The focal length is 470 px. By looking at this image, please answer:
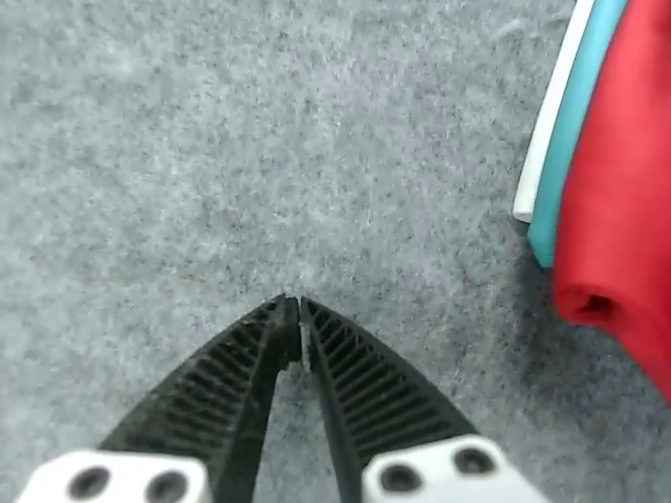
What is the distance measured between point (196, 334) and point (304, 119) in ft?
0.229

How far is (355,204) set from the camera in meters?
0.144

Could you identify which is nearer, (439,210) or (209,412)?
(209,412)

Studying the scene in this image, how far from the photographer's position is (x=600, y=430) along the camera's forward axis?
154 mm

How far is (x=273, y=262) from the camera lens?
0.455ft

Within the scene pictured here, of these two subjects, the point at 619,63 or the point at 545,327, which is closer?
the point at 619,63

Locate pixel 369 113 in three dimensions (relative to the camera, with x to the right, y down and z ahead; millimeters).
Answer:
(12, -40, 146)

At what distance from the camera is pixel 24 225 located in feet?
0.420

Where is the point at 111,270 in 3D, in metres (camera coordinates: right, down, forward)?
(-0.060, 0.007, 0.131)

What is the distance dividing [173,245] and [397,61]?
88 mm

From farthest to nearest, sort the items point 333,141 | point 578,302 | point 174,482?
point 333,141 → point 578,302 → point 174,482

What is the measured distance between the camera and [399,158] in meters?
0.147

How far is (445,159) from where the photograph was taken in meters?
0.149

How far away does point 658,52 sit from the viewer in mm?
117

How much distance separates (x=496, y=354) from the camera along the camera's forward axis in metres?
0.149

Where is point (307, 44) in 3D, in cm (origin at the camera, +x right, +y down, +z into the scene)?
(-0.7, -6.0, 14.3)

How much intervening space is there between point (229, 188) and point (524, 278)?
3.78 inches

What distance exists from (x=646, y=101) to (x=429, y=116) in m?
0.057

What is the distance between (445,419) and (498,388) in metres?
0.069

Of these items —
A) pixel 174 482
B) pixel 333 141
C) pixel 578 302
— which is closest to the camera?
pixel 174 482

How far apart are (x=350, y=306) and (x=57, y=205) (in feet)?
0.283

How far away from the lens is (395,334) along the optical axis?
0.144m
